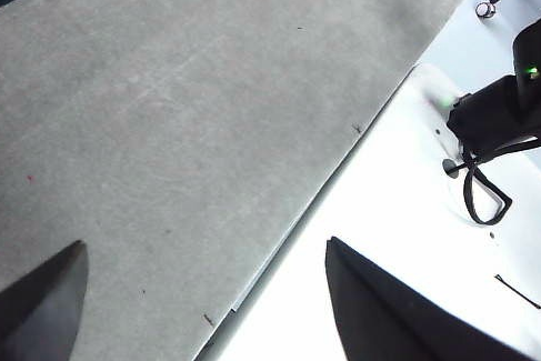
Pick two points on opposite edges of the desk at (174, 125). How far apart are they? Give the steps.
Real span: about 25.2 cm
Edge pixels: (17, 0), (295, 221)
Span in pixels = sqrt((295 - 17)^2 + (221 - 0)^2) = 355 px
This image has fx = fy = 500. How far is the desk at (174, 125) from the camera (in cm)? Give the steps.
Depth = focal length * real span / span in pixels = 500 * 25.2 / 355 = 35.5 cm
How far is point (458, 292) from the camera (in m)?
0.418
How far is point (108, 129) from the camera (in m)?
0.339
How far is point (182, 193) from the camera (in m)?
0.344
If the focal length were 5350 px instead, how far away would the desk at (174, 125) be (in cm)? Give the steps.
Depth = focal length * real span / span in pixels = 5350 * 25.2 / 355 = 379.8 cm
